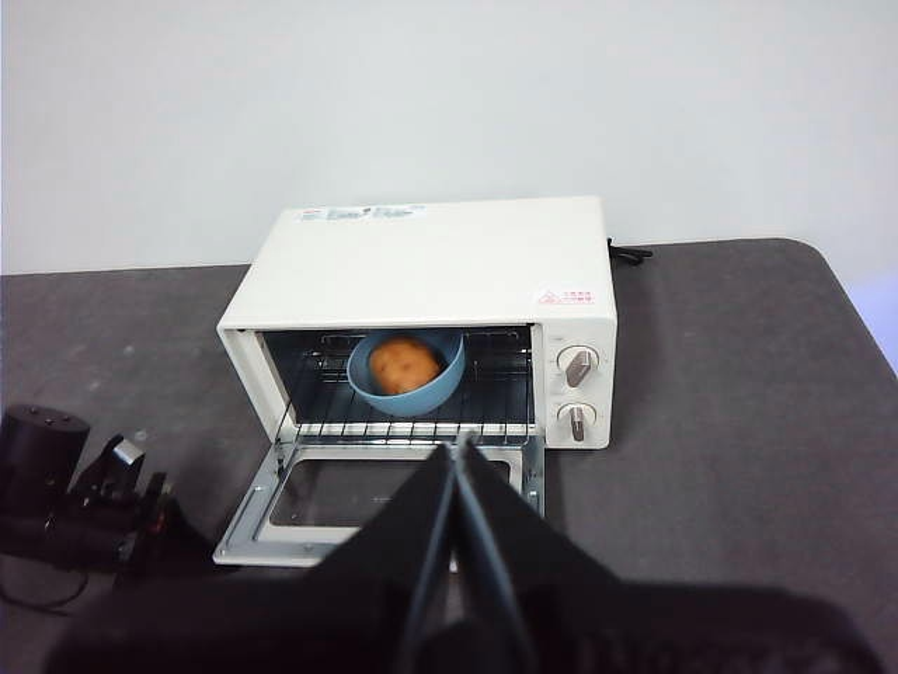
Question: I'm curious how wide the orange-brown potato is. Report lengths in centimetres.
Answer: approximately 6.3 cm

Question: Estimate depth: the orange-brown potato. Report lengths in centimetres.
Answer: approximately 60.2 cm

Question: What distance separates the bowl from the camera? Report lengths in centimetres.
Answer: approximately 62.4 cm

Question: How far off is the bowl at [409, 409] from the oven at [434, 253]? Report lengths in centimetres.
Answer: approximately 15.6 cm

